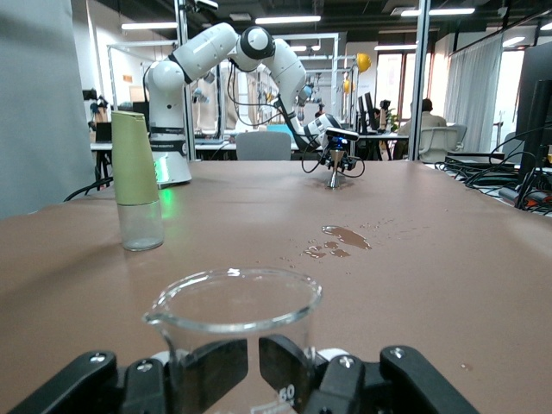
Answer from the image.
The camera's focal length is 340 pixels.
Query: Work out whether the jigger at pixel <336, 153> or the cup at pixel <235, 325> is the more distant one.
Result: The jigger
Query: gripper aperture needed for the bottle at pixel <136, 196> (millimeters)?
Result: About 64 mm
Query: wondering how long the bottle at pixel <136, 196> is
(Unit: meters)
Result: About 0.233 m
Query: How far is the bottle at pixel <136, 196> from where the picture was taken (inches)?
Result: About 21.9 in
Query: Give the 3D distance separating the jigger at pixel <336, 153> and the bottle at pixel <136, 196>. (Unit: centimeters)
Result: About 69.9 cm
